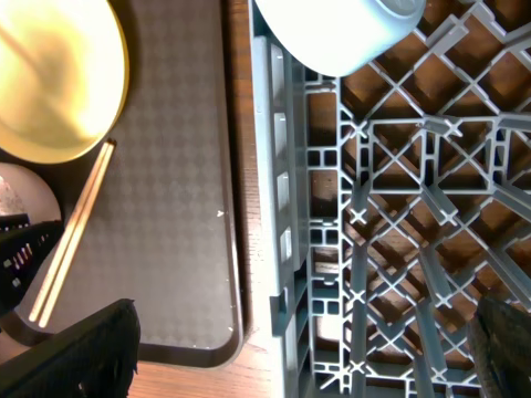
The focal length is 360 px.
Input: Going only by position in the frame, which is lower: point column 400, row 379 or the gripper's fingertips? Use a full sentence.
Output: Point column 400, row 379 is lower in the frame.
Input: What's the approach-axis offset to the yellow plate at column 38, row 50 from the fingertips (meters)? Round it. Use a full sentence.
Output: The along-axis distance from the fingertips to the yellow plate at column 38, row 50 works out to 0.28 m.
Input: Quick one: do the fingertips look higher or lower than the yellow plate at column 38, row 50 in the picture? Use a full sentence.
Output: The fingertips are lower in the picture.
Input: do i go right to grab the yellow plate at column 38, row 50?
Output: no
